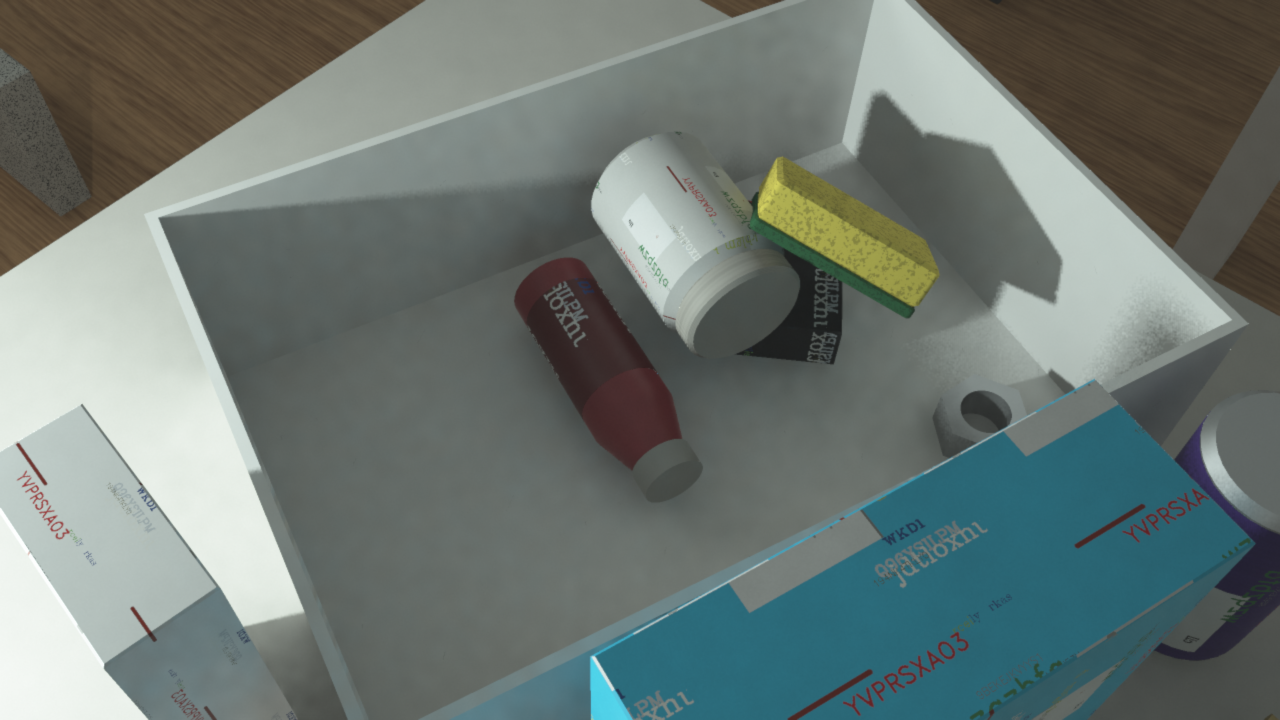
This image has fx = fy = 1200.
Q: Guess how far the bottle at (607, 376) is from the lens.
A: ~55.9 cm
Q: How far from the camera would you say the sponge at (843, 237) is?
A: ~54.2 cm
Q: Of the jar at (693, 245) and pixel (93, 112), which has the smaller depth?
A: the jar at (693, 245)
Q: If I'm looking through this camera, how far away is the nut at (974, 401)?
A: ~59.4 cm
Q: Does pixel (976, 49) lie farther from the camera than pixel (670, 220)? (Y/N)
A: Y
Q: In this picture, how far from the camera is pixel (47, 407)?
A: ~59.3 cm
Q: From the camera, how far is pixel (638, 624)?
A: ~40.7 cm
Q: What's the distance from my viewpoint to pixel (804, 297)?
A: ~60.8 cm
